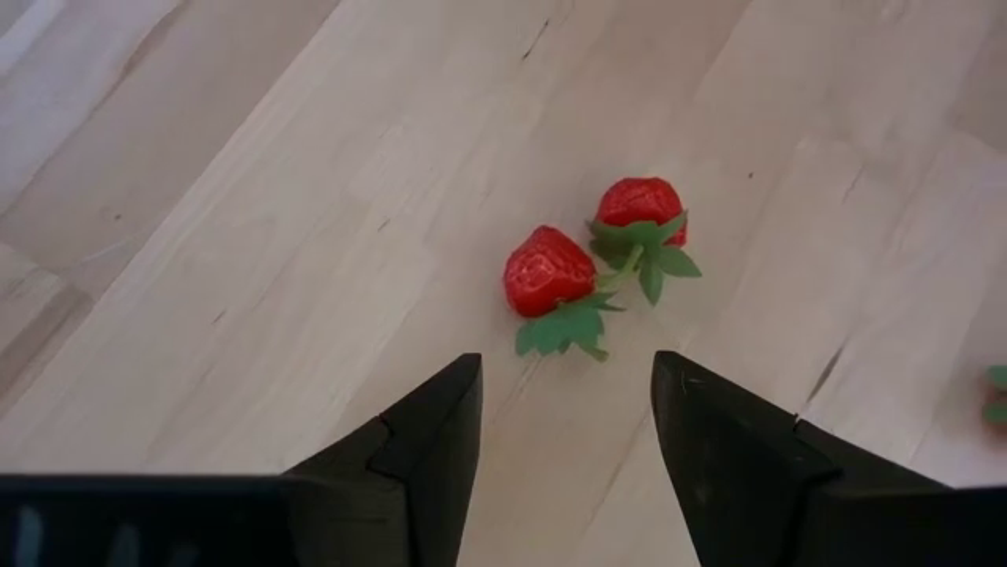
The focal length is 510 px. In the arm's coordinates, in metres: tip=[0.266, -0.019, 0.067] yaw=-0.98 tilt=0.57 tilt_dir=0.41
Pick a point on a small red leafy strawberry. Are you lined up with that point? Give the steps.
Small red leafy strawberry: pixel (551, 273)
Where the gripper would land: (513, 387)
Error right in the image ≈ 0.008 m
Error up in the image ≈ 0.035 m
Image right, in the arm's axes = (cos(yaw), sin(yaw)) = (cos(-0.98), sin(-0.98)) = (0.557, -0.830)
Image up, in the arm's axes = (-sin(yaw), cos(yaw)) = (0.830, 0.557)
Move = error right · image right + error up · image up = 0.008 · (0.557, -0.830) + 0.035 · (0.830, 0.557) = (0.034, 0.013) m
Goal = tip + move = (0.266, -0.019) + (0.034, 0.013) = (0.300, -0.006) m
Length of the move = √(0.034² + 0.013²) = 0.036 m
Lined up (within 0.02 m)? 0.036 ≥ 0.02, so no
